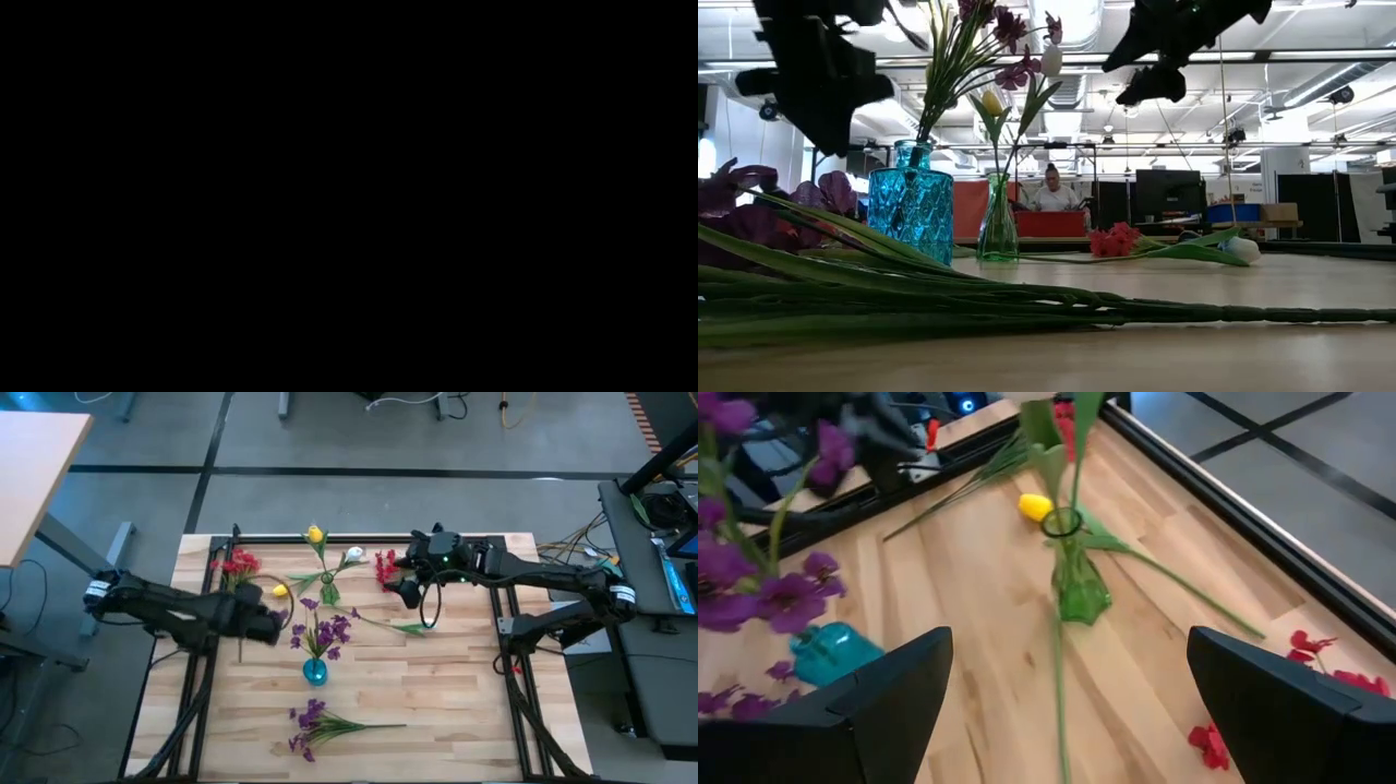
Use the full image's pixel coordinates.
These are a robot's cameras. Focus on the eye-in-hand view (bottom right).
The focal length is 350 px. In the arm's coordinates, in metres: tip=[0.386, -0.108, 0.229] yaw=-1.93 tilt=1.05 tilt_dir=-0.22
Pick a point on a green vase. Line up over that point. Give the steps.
Green vase: at (1075, 594)
Going straight down, the gripper lands at: (1127, 781)
Gap right in the image ≈ -0.026 m
Gap up in the image ≈ 0.160 m
Image right, in the arm's axes = (cos(yaw), sin(yaw)) = (cos(-1.93), sin(-1.93)) = (-0.352, -0.936)
Image up, in the arm's axes = (-sin(yaw), cos(yaw)) = (0.936, -0.352)
Move = gap right × image right + gap up × image up = -0.026 × (-0.352, -0.936) + 0.160 × (0.936, -0.352) = (0.159, -0.032) m
New position = tip + move = (0.386, -0.108) + (0.159, -0.032) = (0.545, -0.140) m
Distance to move = √(0.159² + (-0.032)²) = 0.162 m
Lined up to begin with (within 0.02 m)? 0.162 ≥ 0.02, so no
